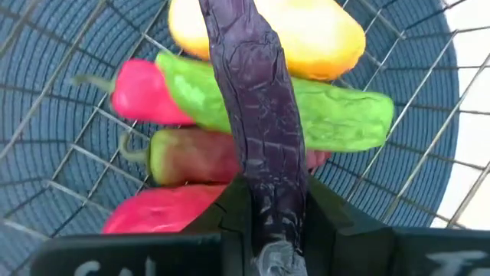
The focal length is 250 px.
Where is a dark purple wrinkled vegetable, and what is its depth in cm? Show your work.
Pixel: (247, 53)
Edge pixels: (232, 130), (299, 115)
Span in the image = sqrt((299 - 232)**2 + (130 - 115)**2) = 69 px
True span ~ 2.3 cm
Distance from the camera = focal length * true span / span in the image = 250 * 2.3 / 69 = 8.3 cm
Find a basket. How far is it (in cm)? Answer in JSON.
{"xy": [69, 179], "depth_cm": 16.9}
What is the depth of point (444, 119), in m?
0.218
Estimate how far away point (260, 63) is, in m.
0.078
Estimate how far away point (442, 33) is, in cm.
20.9
